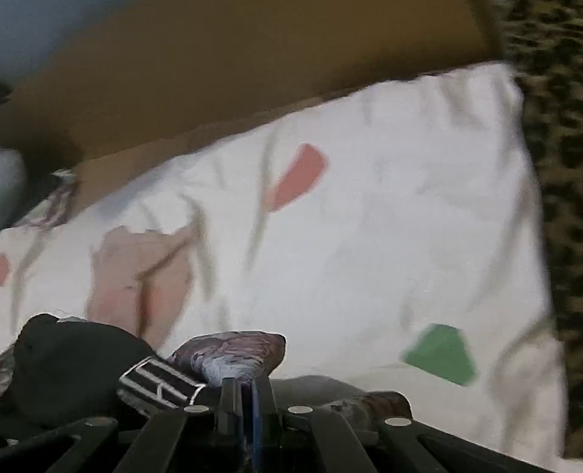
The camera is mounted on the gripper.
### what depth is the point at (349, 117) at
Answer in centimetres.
Approximately 46.1 cm

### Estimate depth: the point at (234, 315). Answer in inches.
Approximately 16.3 in

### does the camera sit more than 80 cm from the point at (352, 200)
No

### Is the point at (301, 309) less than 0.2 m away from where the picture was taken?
No

